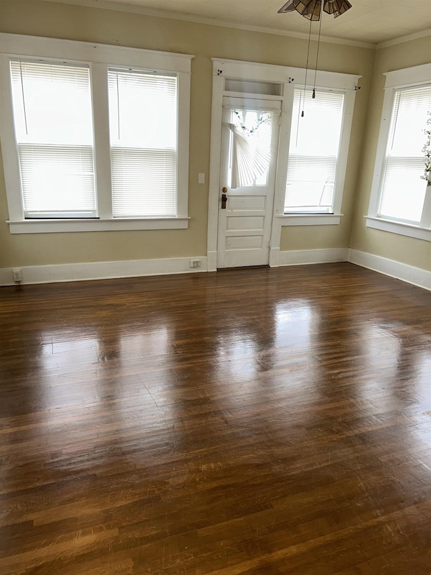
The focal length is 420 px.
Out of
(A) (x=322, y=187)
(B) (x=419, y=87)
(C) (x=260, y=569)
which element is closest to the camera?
(C) (x=260, y=569)

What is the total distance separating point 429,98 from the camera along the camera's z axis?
5012 millimetres

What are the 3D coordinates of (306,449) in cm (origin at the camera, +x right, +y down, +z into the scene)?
(50, 89, 231)

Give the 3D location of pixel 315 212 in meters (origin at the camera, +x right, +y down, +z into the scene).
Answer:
(1.47, -1.10, 6.12)

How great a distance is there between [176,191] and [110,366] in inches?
110

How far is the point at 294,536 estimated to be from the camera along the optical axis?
5.82 ft

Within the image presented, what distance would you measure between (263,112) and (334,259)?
95.4 inches

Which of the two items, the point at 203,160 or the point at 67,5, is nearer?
the point at 67,5

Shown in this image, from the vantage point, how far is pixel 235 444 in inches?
91.5

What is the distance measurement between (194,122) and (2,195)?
7.74ft

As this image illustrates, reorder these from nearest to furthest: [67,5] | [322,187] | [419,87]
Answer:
[67,5]
[419,87]
[322,187]

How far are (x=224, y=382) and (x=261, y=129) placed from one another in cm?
375

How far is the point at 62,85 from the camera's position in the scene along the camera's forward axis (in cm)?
447

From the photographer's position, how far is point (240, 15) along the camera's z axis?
184 inches

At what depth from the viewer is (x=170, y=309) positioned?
4.27m

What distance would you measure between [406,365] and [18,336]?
3.20m

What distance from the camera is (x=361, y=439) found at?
2.39 meters

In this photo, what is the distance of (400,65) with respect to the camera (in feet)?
17.6

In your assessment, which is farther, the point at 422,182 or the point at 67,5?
the point at 422,182

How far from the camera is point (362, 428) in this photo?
250 cm

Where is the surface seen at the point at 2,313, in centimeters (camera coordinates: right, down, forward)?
(-204, 25, 400)

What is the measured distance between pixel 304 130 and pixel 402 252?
82.9 inches

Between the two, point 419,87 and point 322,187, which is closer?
point 419,87
